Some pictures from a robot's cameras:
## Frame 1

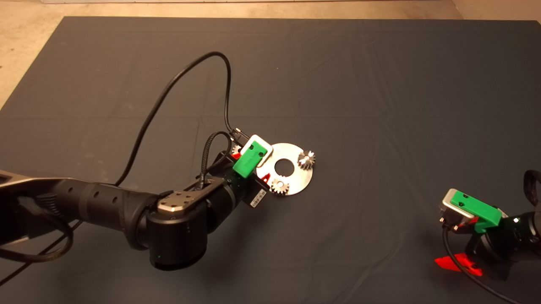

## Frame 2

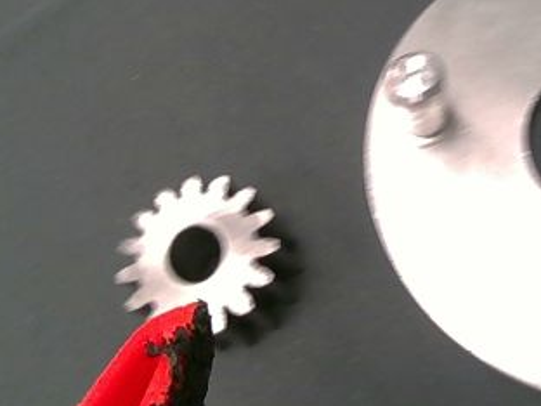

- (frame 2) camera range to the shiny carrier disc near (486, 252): 168 millimeters
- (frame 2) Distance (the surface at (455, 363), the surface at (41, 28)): 176 millimeters
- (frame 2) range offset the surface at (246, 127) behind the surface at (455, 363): 37 millimeters
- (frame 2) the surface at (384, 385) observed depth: 172 millimeters
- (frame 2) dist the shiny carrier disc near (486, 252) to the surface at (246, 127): 81 millimeters
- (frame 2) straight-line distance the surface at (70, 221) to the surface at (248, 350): 70 millimeters
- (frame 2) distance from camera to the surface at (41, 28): 240 millimeters
